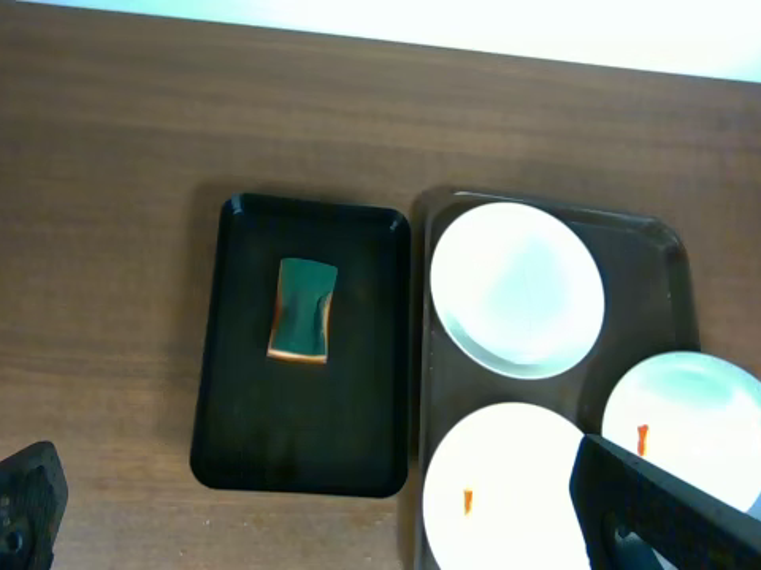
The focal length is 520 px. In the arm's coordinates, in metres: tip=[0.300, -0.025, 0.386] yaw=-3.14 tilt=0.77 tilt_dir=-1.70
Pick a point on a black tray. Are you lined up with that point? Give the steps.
Black tray: at (300, 428)
Where the gripper would land if lowered vertically: (267, 453)
Offset right in the picture: about 0.030 m
Offset up in the picture: about 0.023 m
Picture right, in the arm's axes = (cos(yaw), sin(yaw)) = (cos(-3.14), sin(-3.14)) = (-1.000, -0.002)
Picture up, in the arm's axes = (-sin(yaw), cos(yaw)) = (0.002, -1.000)
Move = offset right * picture right + offset up * picture up = 0.030 * (-1.000, -0.002) + 0.023 * (0.002, -1.000) = (-0.030, -0.023) m
Target = tip + move = (0.300, -0.025) + (-0.030, -0.023) = (0.270, -0.048) m
Distance to move = sqrt((-0.030)^2 + (-0.023)^2) = 0.038 m
Lined up (within 0.02 m)? 0.038 >= 0.02, so no
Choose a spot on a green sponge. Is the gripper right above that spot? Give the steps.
Green sponge: at (297, 342)
Where the gripper would land if lowered vertically: (267, 453)
Offset right in the picture: about 0.023 m
Offset up in the picture: about 0.100 m
Picture right, in the arm's axes = (cos(yaw), sin(yaw)) = (cos(-3.14), sin(-3.14)) = (-1.000, -0.002)
Picture up, in the arm's axes = (-sin(yaw), cos(yaw)) = (0.002, -1.000)
Move = offset right * picture right + offset up * picture up = 0.023 * (-1.000, -0.002) + 0.100 * (0.002, -1.000) = (-0.023, -0.100) m
Target = tip + move = (0.300, -0.025) + (-0.023, -0.100) = (0.277, -0.125) m
Distance to move = sqrt((-0.023)^2 + (-0.100)^2) = 0.103 m
Lined up (within 0.02 m)? 0.103 >= 0.02, so no
